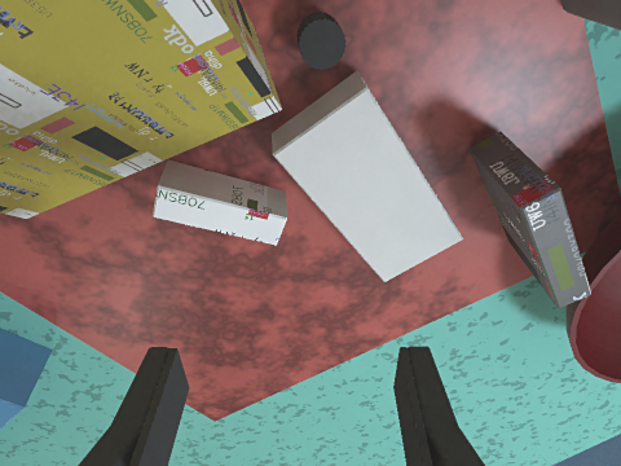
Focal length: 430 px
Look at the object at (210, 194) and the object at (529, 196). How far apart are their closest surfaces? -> 9 cm
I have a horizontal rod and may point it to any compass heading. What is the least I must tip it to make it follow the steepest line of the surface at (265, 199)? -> 90 degrees
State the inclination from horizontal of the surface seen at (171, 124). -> 39 degrees
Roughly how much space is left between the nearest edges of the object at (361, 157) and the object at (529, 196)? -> 2 cm
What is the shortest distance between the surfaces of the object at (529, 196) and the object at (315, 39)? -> 8 cm
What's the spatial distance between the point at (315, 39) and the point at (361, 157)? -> 5 cm
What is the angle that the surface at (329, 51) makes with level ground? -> 0 degrees
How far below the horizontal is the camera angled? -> 53 degrees
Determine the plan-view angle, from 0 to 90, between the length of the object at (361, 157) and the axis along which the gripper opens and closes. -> 55 degrees
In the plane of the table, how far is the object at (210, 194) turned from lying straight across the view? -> 20 degrees
